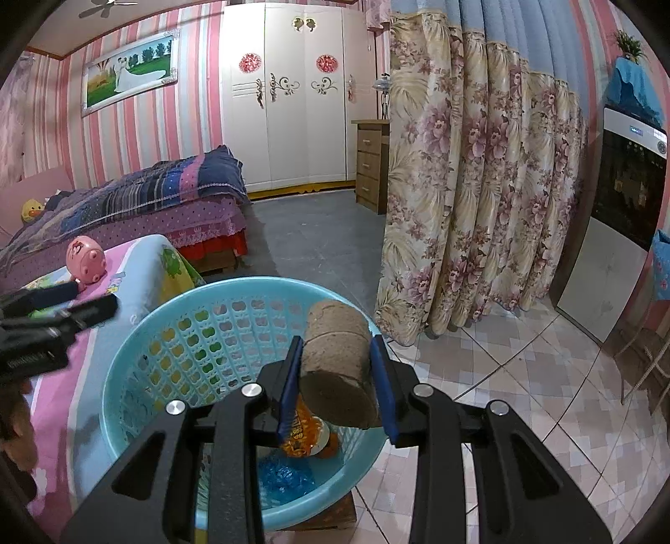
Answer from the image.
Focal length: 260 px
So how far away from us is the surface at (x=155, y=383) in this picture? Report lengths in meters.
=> around 0.206m
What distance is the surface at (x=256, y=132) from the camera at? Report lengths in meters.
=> around 2.070m
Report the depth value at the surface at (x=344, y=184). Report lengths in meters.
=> around 2.669m
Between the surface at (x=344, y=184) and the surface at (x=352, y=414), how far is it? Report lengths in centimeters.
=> around 276.7cm
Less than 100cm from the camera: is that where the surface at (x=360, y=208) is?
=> no
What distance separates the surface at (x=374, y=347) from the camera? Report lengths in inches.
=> around 4.2in
